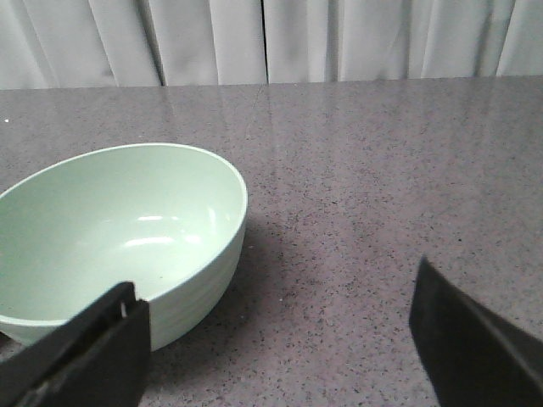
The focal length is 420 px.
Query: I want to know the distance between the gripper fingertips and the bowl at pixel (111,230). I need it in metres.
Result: About 0.311 m
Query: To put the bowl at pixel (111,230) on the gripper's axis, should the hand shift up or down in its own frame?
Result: Down
